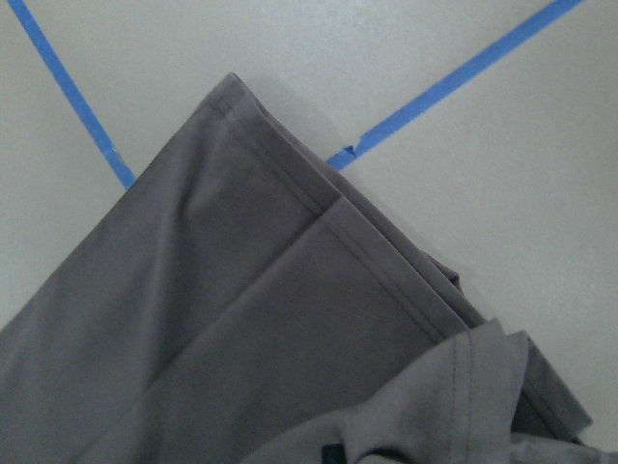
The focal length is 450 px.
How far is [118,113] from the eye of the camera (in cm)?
29.4

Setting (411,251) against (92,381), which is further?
(92,381)

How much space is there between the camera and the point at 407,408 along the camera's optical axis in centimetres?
21.3

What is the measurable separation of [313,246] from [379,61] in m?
0.119

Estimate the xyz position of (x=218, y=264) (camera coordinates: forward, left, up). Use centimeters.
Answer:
(27.9, 5.7, -2.1)

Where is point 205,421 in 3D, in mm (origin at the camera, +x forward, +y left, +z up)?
(277, 65, -119)

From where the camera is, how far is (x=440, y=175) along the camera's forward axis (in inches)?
10.32

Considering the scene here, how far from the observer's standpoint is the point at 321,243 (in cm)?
26.8

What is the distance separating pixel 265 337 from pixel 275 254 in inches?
2.02

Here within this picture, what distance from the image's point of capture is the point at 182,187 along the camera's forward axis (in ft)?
0.932

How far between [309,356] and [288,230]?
77mm

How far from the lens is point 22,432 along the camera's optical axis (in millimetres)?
294

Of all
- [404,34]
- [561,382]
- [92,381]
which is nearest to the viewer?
[561,382]

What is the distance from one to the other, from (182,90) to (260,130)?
0.196 feet

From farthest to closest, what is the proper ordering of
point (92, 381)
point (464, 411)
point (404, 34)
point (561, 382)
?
1. point (92, 381)
2. point (404, 34)
3. point (561, 382)
4. point (464, 411)

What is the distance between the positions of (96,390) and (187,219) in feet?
0.413

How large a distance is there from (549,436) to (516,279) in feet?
0.284

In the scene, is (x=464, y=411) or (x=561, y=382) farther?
(x=561, y=382)

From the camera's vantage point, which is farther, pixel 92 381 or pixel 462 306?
pixel 92 381

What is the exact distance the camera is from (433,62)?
10.45 inches

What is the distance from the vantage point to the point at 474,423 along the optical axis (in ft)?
0.673

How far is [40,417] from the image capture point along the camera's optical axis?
0.293 metres

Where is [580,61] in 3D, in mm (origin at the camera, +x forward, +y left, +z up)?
(254, -154, 96)
